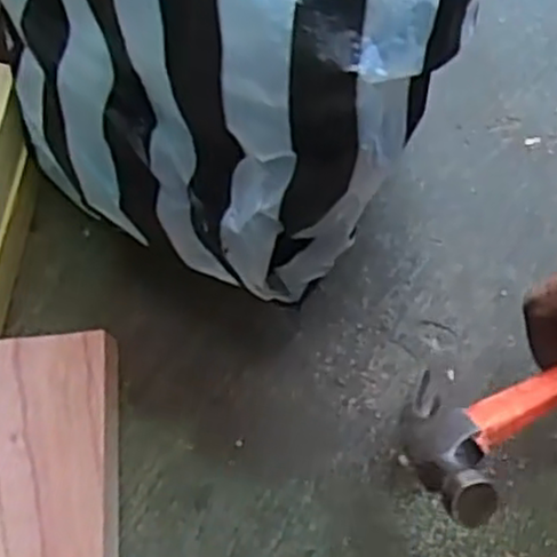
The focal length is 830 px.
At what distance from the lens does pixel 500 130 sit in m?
0.49

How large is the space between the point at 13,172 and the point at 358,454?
23.5 centimetres

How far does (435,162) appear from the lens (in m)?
0.48

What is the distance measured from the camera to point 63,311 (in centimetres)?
47.1

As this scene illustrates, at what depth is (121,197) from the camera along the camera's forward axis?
41.0 centimetres

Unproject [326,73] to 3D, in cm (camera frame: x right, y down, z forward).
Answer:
(1.9, -7.9, 32.8)

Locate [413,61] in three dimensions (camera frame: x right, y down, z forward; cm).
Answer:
(5.4, -8.5, 33.0)

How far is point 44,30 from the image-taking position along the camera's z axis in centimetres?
41.0

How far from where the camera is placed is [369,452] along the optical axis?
440 millimetres

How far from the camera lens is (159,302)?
0.47 meters

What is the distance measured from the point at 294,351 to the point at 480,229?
12.8 centimetres

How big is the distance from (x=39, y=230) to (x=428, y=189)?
220 mm

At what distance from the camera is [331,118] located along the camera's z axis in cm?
33.5

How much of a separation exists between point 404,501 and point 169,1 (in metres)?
0.27

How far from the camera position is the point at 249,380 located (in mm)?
455

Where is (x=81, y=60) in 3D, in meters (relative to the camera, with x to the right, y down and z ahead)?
(-0.089, -0.100, 0.404)

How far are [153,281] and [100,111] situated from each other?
0.355ft
